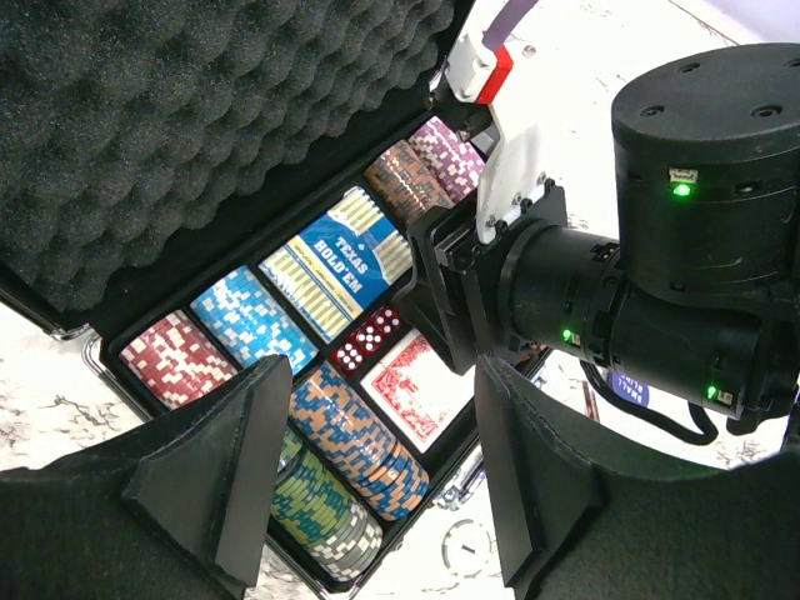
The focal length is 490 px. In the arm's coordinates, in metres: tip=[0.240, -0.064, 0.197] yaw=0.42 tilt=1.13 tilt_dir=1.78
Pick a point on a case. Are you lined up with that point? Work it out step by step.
Case: pixel (251, 225)
Spot straight below the gripper: (288, 387)
Offset right in the image ≈ -0.026 m
Offset up in the image ≈ 0.093 m
Image right, in the arm's axes = (cos(yaw), sin(yaw)) = (cos(0.42), sin(0.42)) = (0.913, 0.408)
Image up, in the arm's axes = (-sin(yaw), cos(yaw)) = (-0.408, 0.913)
Move = offset right × image right + offset up × image up = -0.026 × (0.913, 0.408) + 0.093 × (-0.408, 0.913) = (-0.062, 0.074) m
Target = tip + move = (0.240, -0.064) + (-0.062, 0.074) = (0.178, 0.010) m
Length of the move = √((-0.062)² + 0.074²) = 0.097 m
Lined up (within 0.02 m)? 0.097 ≥ 0.02, so no
